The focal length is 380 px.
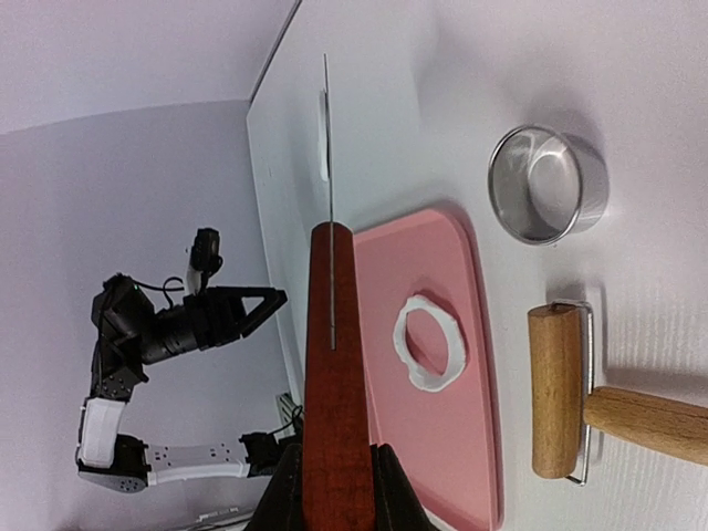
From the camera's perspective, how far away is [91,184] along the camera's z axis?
73.3 centimetres

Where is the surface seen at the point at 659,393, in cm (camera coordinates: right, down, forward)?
(16.1, 6.5, 14.2)

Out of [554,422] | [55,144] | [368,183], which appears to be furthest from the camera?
[55,144]

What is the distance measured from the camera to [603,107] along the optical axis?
0.497 ft

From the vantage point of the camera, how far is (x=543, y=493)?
218 mm

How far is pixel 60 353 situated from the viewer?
27.06 inches

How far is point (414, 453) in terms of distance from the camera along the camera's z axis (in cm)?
38.2

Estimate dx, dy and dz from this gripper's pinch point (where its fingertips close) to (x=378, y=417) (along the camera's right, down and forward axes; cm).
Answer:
(3.9, 13.7, 35.6)

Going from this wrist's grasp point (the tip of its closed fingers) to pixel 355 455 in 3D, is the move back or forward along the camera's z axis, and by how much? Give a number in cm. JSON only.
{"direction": "back", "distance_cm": 2.0}

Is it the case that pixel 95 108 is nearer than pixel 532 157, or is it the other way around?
pixel 532 157

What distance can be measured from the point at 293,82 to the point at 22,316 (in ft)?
2.558

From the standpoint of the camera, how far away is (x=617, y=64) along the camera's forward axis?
13.6cm

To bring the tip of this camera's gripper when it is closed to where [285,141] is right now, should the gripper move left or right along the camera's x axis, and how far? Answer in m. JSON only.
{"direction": "left", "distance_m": 0.102}

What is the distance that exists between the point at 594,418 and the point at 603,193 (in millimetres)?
114

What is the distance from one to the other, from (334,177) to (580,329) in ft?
1.136

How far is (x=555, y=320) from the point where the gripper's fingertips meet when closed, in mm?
139

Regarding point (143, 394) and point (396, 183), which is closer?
point (396, 183)

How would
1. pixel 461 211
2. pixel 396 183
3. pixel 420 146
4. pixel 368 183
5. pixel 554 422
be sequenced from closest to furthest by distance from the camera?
pixel 554 422, pixel 461 211, pixel 420 146, pixel 396 183, pixel 368 183

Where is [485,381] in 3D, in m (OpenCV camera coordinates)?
(0.103, 0.085, 0.261)

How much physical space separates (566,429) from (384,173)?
0.268 m

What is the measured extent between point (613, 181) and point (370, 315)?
1.019 feet

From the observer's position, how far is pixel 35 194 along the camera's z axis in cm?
67.4

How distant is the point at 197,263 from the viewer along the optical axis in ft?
1.431

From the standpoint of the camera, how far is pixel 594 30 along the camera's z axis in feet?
0.462

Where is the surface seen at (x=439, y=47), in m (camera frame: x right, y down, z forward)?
(0.071, -0.166, 0.250)

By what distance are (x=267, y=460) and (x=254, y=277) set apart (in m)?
0.421

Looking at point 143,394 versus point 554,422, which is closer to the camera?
point 554,422
